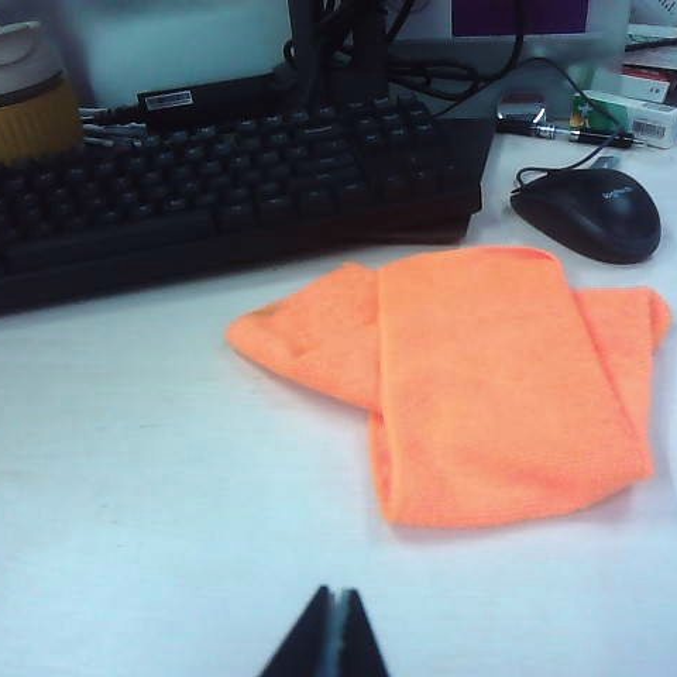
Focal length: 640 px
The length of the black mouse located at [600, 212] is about 9.4 centimetres.
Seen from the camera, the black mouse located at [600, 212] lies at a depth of 38.5 centimetres.
